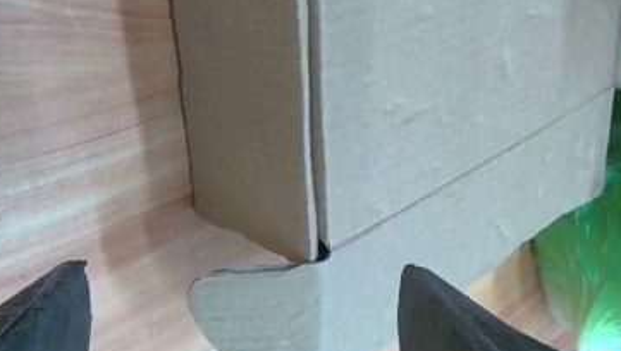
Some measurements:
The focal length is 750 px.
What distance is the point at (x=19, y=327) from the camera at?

About 4.0 in from the camera.

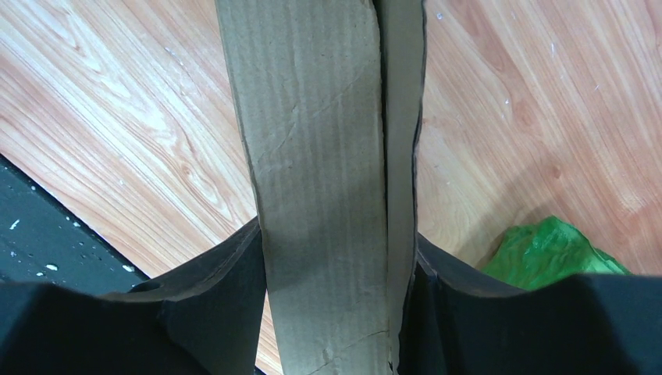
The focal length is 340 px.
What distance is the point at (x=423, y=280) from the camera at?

About 3.4 in from the camera.

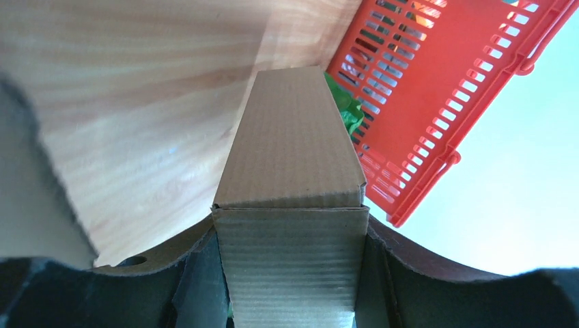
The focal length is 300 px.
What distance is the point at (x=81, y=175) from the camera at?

About 6.1 in from the camera.

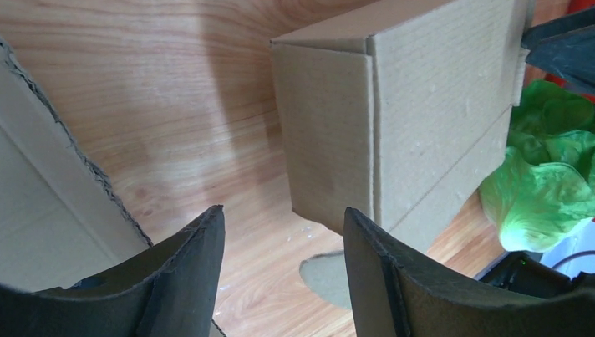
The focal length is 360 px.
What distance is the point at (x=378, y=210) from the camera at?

About 6.1 in from the camera.

